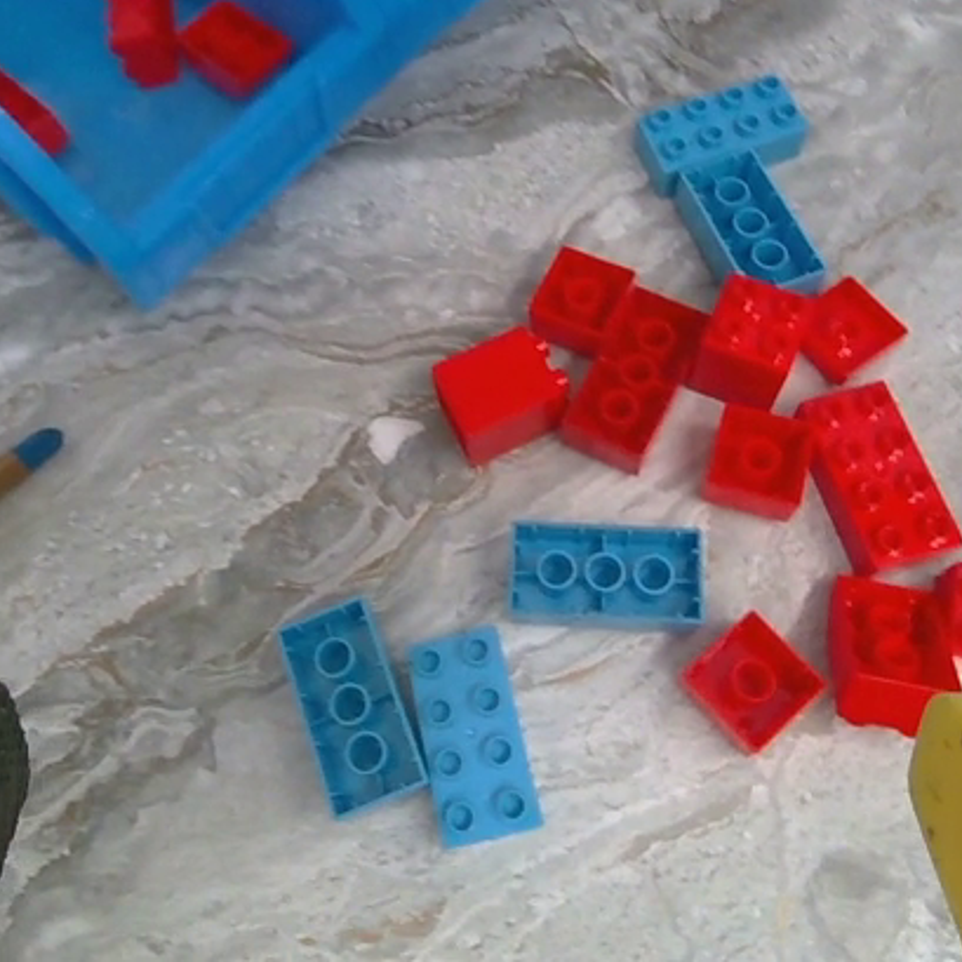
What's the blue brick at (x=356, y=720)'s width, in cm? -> 3.1 centimetres
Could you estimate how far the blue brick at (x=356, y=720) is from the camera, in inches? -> 11.7 inches
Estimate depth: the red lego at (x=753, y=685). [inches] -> 11.5 inches
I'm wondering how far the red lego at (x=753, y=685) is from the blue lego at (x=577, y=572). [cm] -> 6.7 centimetres
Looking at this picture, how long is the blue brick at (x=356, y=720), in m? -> 0.063 metres
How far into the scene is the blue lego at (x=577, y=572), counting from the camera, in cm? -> 32.0 centimetres
